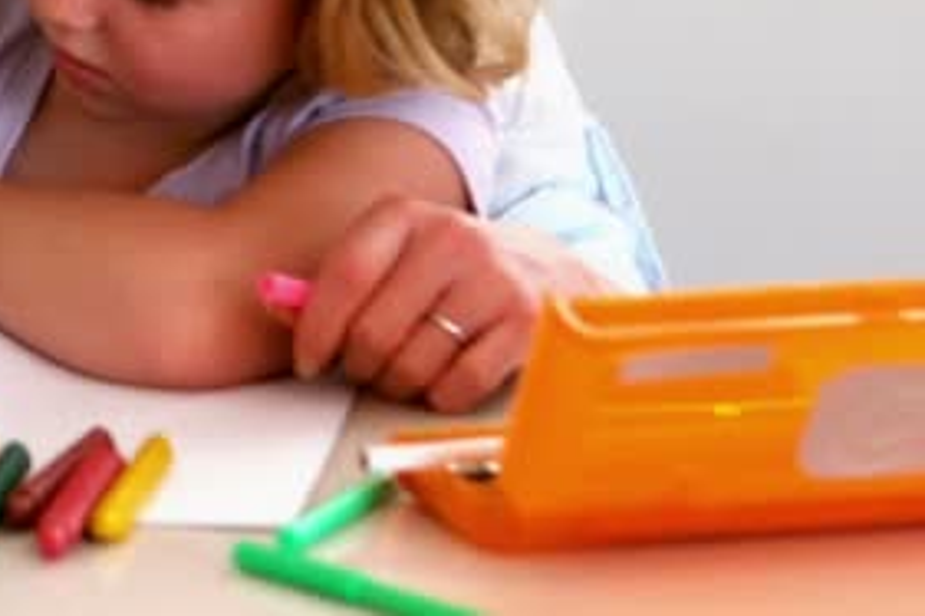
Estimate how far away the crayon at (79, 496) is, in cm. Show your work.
Opposite edges: (110, 437), (45, 559)
True size: about 5.1 cm
Size in pixels = sqrt((110 - 45)^2 + (559 - 437)^2) = 138 px
Focal length: about 5240 px
Distance from the camera = focal length * true size / size in pixels = 5240 * 5.1 / 138 = 193.7 cm
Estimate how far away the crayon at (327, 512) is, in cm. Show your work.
Opposite edges: (280, 546), (394, 479)
True size: about 4.9 cm
Size in pixels = sqrt((394 - 280)^2 + (546 - 479)^2) = 132 px
Distance from the camera = focal length * true size / size in pixels = 5240 * 4.9 / 132 = 194.5 cm
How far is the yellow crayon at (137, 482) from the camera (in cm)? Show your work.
Opposite edges: (168, 436), (96, 543)
True size: about 4.8 cm
Size in pixels = sqrt((168 - 96)^2 + (543 - 436)^2) = 129 px
Distance from the camera = focal length * true size / size in pixels = 5240 * 4.8 / 129 = 195.0 cm
